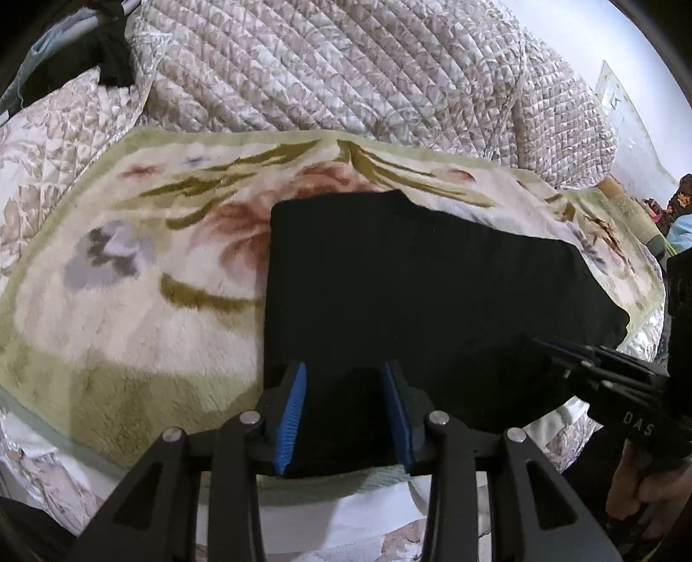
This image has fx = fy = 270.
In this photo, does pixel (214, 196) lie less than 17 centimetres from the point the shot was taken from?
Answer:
no
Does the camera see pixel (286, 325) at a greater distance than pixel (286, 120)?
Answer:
no
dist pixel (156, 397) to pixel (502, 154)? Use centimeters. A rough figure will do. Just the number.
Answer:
78
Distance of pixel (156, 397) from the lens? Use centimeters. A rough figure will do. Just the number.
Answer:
11
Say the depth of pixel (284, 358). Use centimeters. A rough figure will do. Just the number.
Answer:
13
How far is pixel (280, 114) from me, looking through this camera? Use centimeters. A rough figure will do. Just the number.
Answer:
39
